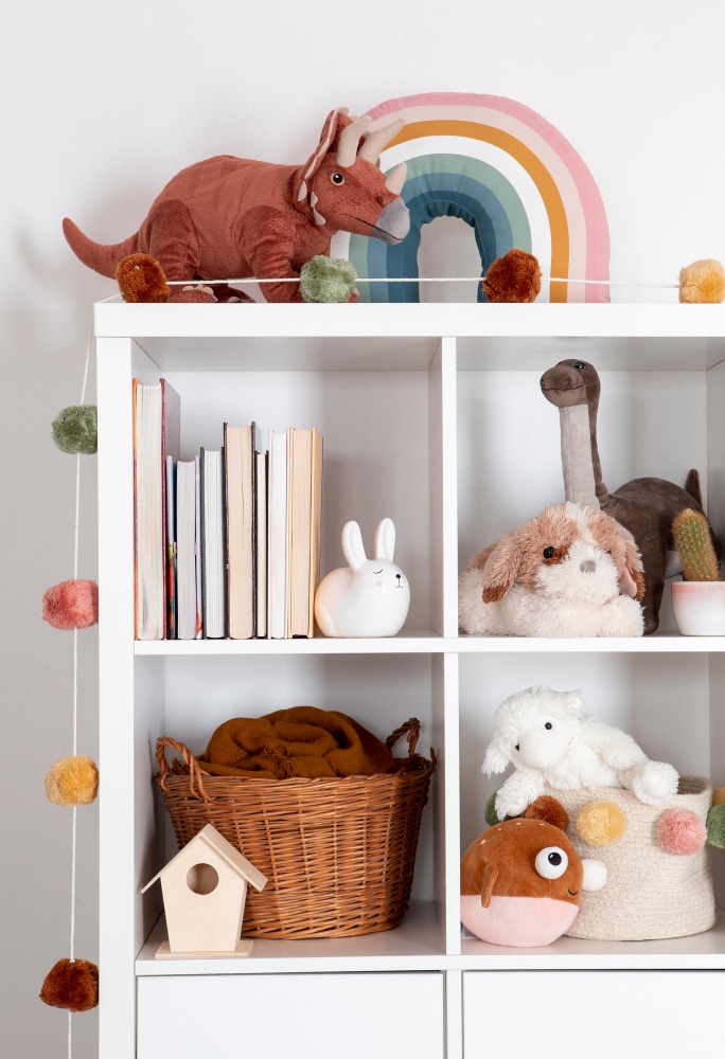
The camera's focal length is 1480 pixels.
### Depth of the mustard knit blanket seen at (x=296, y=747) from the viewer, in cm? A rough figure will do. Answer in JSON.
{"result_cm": 161}

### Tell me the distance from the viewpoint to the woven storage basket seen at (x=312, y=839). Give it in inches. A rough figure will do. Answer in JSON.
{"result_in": 62}

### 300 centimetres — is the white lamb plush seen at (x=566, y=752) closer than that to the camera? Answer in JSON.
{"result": true}

